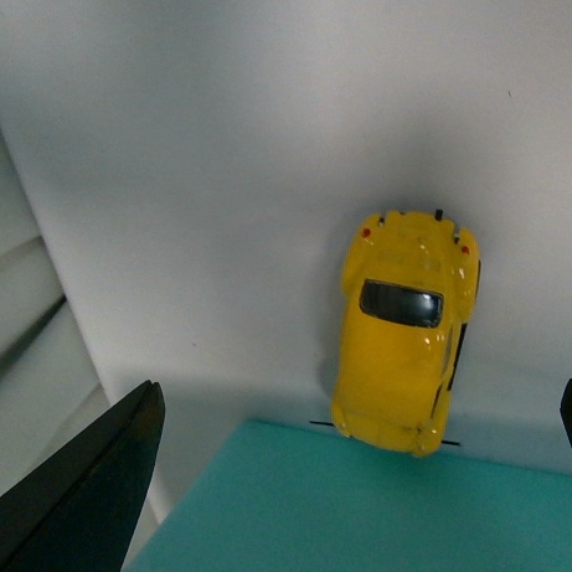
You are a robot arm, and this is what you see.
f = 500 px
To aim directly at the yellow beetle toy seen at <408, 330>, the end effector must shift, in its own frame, down.
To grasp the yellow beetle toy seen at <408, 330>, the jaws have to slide right.
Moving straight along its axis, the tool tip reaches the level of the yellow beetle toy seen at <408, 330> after 48 millimeters.
